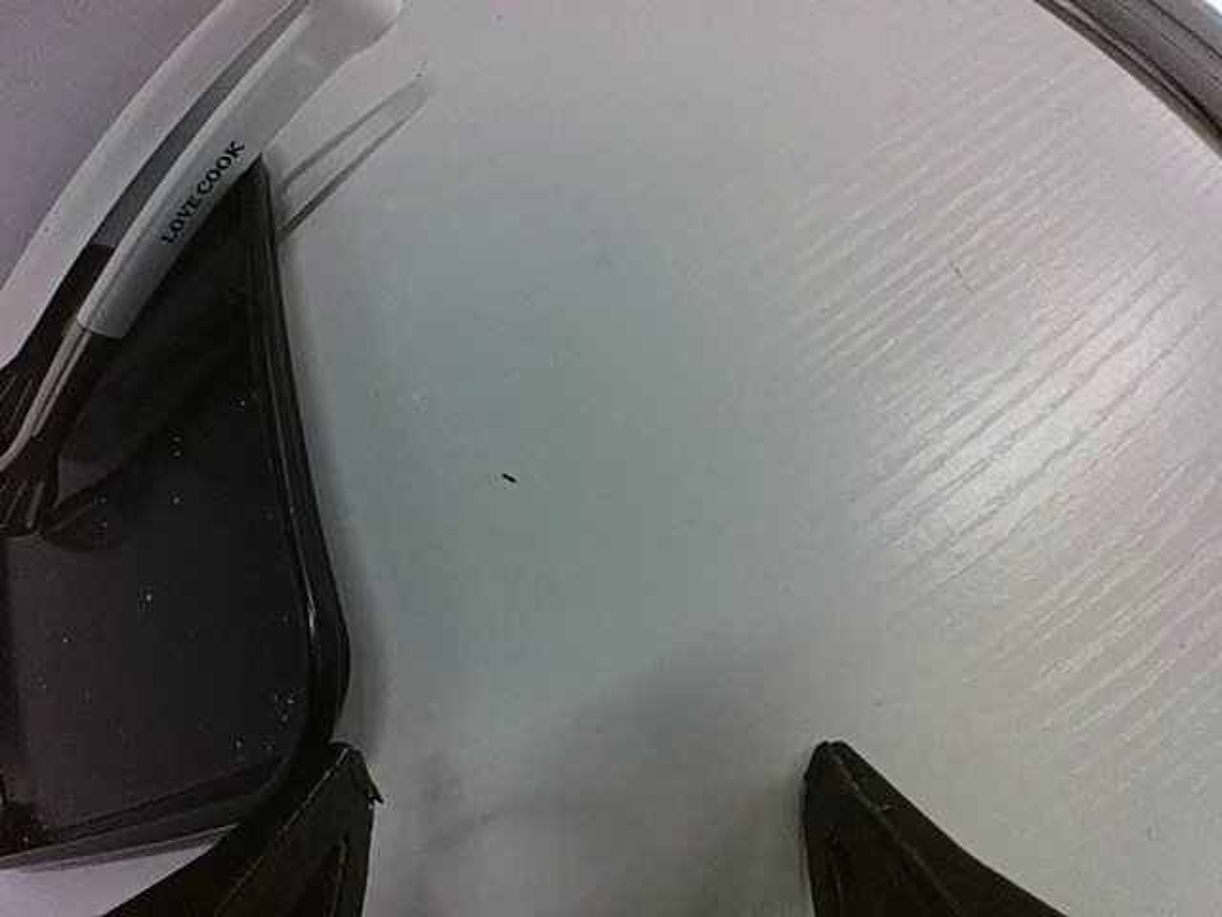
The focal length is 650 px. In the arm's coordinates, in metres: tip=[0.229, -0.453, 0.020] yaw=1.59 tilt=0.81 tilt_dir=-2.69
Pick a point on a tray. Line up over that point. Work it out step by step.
Tray: pixel (172, 631)
Going straight down, the gripper lands at: (626, 764)
Gap right in the picture ~ -0.145 m
Gap up in the picture ~ 0.017 m
Picture right, in the arm's axes = (cos(yaw), sin(yaw)) = (cos(1.59), sin(1.59)) = (-0.019, 1.000)
Picture up, in the arm's axes = (-sin(yaw), cos(yaw)) = (-1.000, -0.019)
Move = gap right * picture right + gap up * picture up = -0.145 * (-0.019, 1.000) + 0.017 * (-1.000, -0.019) = (-0.014, -0.145) m
Target = tip + move = (0.229, -0.453) + (-0.014, -0.145) = (0.215, -0.598) m
Length of the move = sqrt((-0.014)**2 + (-0.145)**2) = 0.146 m
Lined up already (within 0.02 m)? 0.146 >= 0.02, so no
